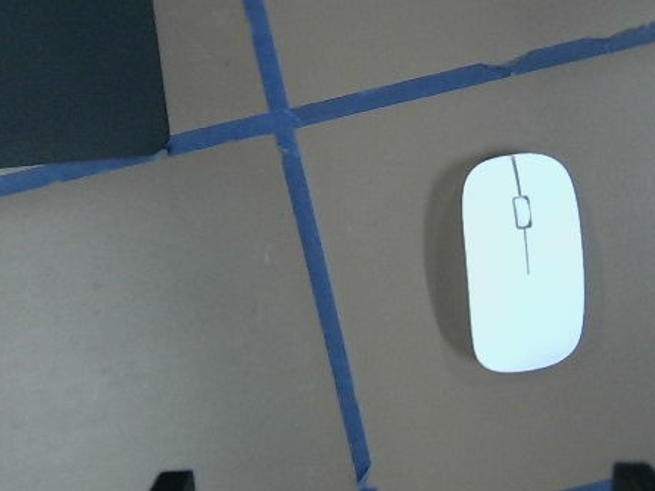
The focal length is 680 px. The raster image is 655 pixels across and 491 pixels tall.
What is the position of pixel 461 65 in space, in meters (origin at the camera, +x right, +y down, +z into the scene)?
(0.066, -0.088, 0.332)

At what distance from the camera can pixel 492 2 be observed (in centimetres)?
32.5

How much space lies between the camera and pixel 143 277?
1.152ft

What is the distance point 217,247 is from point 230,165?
0.140 ft

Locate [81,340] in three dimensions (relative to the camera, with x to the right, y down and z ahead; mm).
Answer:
(-127, 49, 358)

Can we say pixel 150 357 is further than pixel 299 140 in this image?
Yes

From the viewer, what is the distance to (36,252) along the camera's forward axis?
0.347 meters

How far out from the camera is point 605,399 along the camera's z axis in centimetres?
37.2

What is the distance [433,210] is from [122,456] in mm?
212

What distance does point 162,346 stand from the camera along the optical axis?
36.0 cm

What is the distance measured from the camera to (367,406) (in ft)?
1.214

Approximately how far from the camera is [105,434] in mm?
370

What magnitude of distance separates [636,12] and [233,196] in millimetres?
218

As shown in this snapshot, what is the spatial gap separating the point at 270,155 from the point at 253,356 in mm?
106

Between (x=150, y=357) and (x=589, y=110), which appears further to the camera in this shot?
(x=150, y=357)

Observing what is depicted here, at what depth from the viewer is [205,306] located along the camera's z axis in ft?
1.166

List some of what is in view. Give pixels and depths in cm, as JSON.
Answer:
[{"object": "mouse", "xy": [523, 260], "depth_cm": 32.9}]
